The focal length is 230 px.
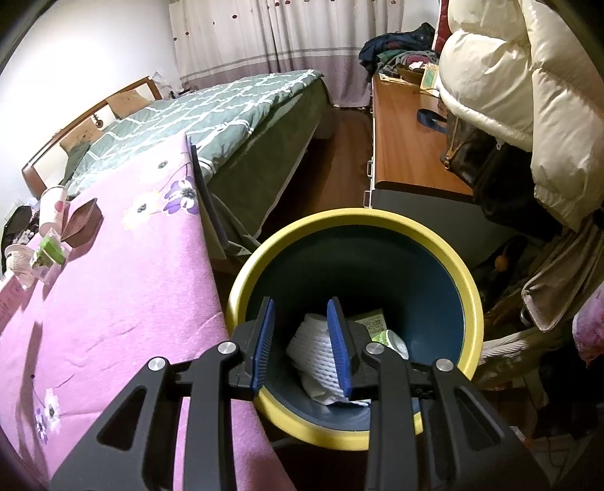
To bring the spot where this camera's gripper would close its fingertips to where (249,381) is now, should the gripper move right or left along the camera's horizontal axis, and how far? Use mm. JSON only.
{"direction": "left", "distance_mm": 17}

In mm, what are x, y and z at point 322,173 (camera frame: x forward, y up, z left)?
(1591, 529, -164)

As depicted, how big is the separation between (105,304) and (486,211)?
51.1 cm

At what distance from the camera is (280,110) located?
3.363 feet

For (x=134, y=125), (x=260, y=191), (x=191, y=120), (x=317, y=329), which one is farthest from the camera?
(x=134, y=125)

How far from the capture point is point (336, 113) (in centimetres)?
234.9

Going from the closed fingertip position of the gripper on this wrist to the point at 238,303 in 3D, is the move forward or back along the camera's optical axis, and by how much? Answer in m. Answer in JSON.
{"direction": "forward", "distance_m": 0.069}

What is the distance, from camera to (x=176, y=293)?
0.157 m

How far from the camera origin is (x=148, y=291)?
160mm

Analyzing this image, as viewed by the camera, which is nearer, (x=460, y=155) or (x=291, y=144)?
(x=460, y=155)

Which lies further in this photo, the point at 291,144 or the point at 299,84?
the point at 299,84

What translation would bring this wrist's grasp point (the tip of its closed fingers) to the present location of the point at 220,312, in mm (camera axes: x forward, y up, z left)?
(32, -12, 60)

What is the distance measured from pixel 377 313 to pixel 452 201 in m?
0.340

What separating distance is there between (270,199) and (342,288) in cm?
73.1

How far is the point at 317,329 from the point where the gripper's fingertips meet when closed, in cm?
20.9

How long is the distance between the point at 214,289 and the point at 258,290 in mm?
62

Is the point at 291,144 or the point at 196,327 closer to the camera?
the point at 196,327

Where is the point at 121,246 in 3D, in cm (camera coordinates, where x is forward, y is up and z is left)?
(20.1, 0.1, 19.6)

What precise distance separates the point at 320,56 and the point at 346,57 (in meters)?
0.294

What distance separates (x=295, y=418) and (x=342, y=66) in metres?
2.837

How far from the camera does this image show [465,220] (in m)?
0.470

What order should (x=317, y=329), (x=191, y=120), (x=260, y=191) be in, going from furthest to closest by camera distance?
(x=191, y=120)
(x=260, y=191)
(x=317, y=329)

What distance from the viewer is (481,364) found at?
28.3cm

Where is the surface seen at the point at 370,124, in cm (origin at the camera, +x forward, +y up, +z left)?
(204.9, 124.6, -71.8)

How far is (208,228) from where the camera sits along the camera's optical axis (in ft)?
1.673

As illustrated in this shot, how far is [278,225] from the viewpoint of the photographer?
1.285 metres

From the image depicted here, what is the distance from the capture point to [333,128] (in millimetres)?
2054
